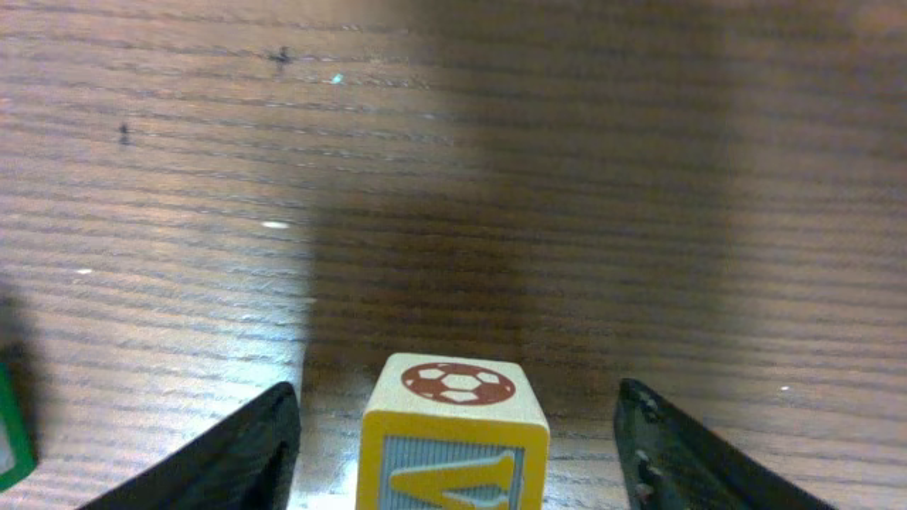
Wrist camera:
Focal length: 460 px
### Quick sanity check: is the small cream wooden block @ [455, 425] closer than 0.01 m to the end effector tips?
nope

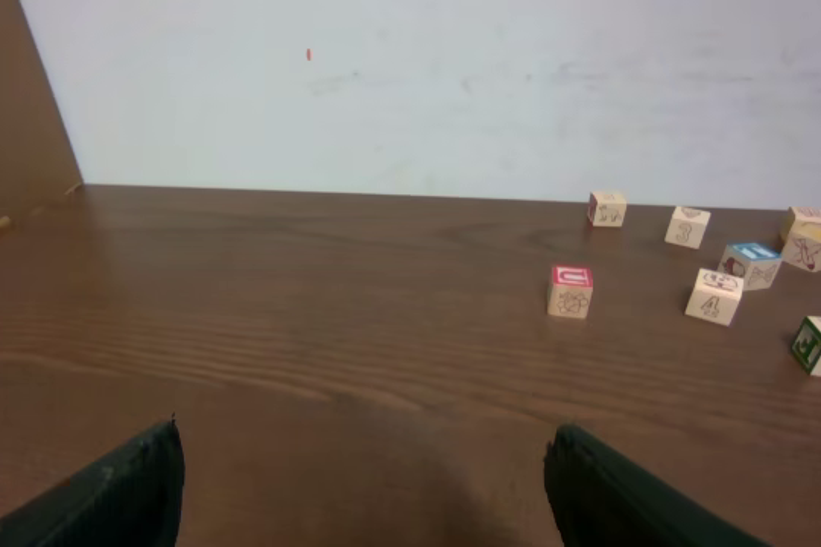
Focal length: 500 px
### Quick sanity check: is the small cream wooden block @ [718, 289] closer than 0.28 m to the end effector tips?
nope

